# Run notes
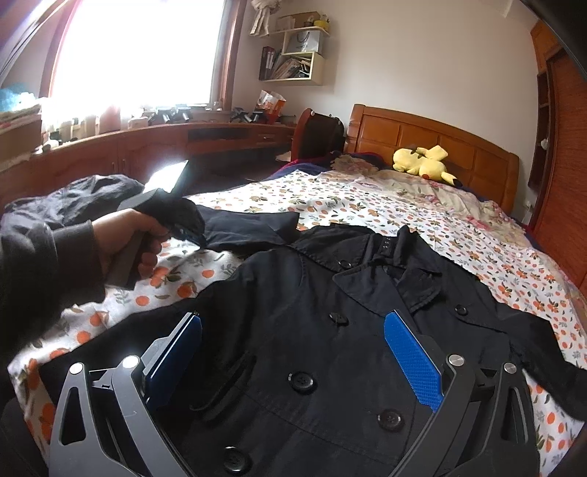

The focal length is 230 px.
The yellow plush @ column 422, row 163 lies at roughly 52.2in from the camera.
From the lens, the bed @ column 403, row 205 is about 33.2in away.
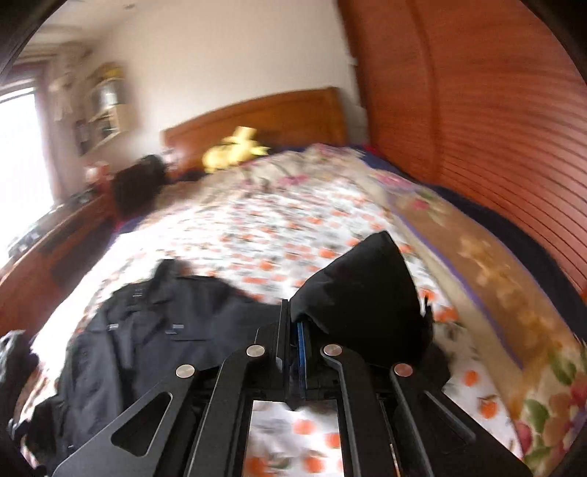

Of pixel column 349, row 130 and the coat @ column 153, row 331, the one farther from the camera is pixel column 349, row 130.
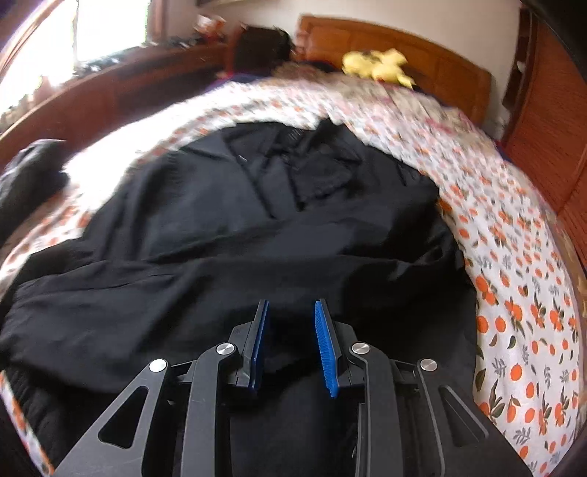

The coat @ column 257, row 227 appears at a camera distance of 8.3in.
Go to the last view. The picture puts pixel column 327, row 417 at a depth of 3.8in.
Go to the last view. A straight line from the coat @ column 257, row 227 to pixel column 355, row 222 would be 3.8in long.
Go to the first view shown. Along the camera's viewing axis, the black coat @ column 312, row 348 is 9.2in out.
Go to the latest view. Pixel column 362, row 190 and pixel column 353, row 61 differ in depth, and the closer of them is pixel column 362, row 190.
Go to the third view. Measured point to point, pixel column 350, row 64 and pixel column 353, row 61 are 1.3in apart.
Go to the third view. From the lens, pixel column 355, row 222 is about 8.5in away.
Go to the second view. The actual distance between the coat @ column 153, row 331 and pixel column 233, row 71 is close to 76.4in.
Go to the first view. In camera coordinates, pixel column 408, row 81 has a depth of 52.4in.
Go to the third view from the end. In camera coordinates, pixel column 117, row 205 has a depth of 13.0in.
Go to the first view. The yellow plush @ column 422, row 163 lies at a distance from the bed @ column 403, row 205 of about 30.9in.
